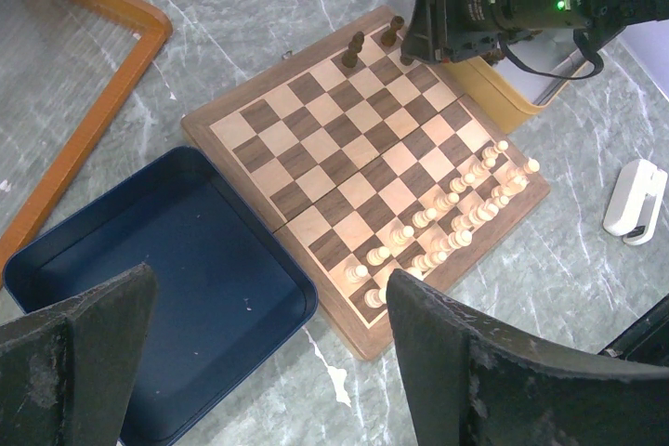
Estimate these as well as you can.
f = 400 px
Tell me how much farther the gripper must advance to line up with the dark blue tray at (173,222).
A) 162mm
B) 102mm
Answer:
A
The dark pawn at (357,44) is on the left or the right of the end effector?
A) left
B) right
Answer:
B
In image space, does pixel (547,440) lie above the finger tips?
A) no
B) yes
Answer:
A
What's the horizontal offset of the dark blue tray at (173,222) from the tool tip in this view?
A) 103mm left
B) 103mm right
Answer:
A
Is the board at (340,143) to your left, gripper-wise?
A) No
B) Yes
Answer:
A
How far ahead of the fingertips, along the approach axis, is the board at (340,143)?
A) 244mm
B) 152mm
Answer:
A
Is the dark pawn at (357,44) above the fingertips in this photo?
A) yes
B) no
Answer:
A
